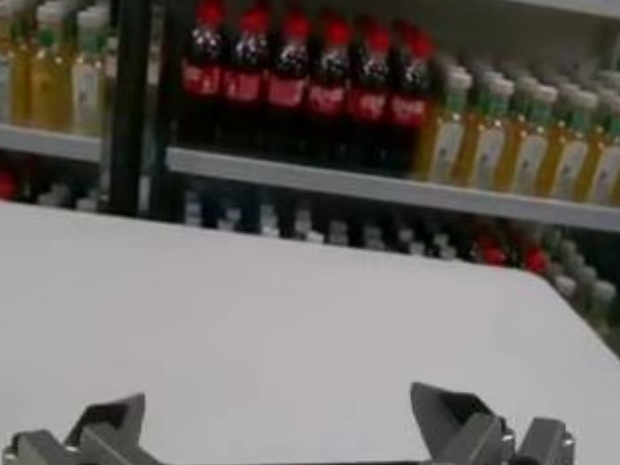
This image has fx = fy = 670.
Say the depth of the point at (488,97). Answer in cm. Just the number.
116
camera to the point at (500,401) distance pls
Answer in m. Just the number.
0.48
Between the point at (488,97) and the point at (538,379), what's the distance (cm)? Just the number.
73
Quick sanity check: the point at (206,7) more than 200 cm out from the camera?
nope
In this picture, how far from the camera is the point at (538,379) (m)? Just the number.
0.52
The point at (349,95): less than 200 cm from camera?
yep
